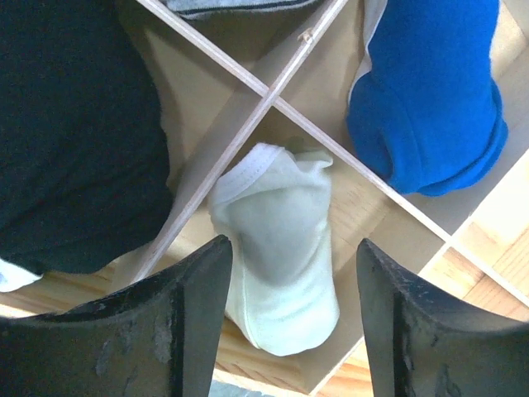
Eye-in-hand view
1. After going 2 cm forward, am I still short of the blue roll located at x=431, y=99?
Yes.
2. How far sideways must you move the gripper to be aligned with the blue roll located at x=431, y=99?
5.2 cm to the right.
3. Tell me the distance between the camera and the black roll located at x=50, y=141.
9.8 cm.
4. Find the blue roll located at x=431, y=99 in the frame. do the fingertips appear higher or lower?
Lower.
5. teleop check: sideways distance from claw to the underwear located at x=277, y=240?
0.6 cm to the left.
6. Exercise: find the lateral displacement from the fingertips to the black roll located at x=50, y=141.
6.6 cm to the left.
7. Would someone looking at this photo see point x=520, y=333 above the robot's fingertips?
No.
